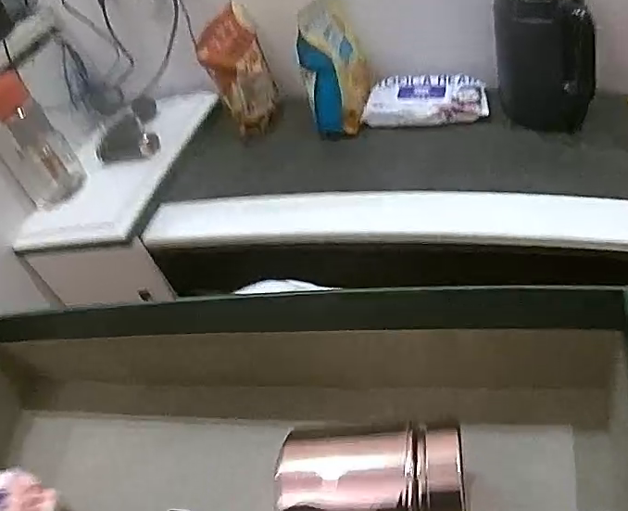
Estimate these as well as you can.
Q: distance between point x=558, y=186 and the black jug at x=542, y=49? About 194 millimeters
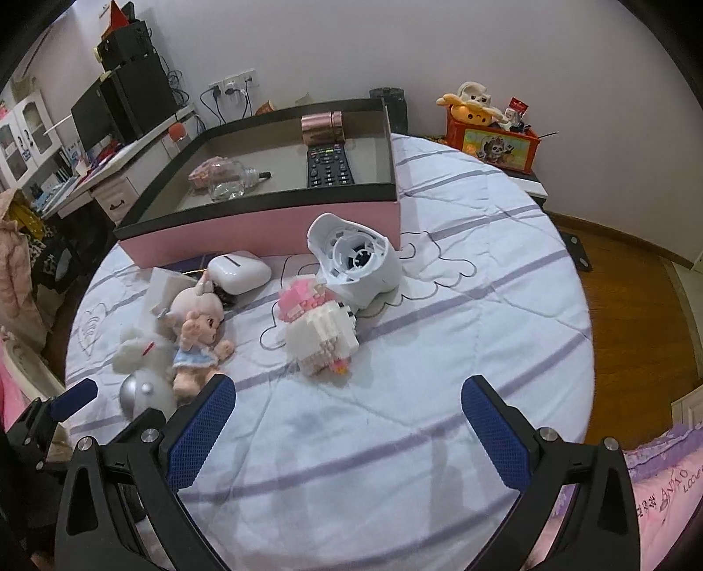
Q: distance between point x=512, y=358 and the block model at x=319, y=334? About 119 millimeters
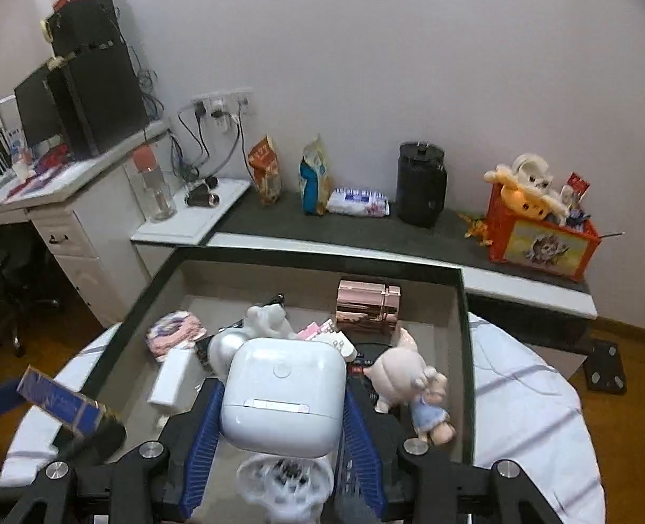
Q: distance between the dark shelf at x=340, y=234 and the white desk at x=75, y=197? About 796 millimeters
